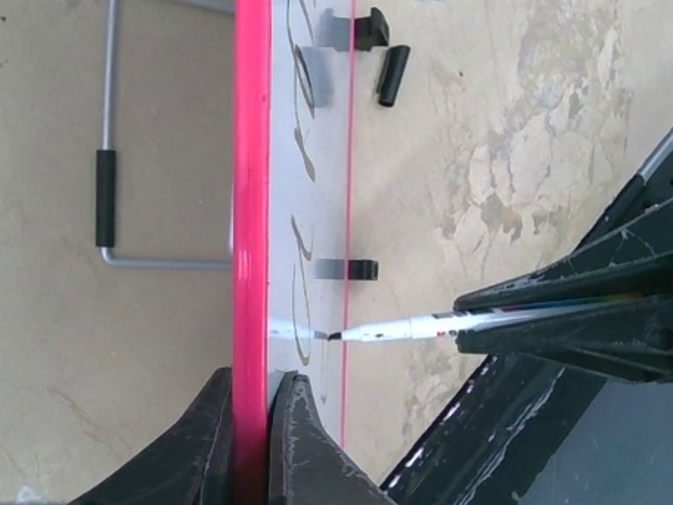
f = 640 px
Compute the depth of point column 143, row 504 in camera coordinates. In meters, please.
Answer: Point column 143, row 504 sits about 0.072 m away.
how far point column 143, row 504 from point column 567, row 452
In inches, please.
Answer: Close to 21.8 in.
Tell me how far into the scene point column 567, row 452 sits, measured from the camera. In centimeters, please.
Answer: Maybe 55.7 cm.
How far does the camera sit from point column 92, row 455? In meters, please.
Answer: Close to 0.340 m.
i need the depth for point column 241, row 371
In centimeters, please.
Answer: Its depth is about 10.9 cm.
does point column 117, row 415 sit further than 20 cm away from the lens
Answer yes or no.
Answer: Yes.
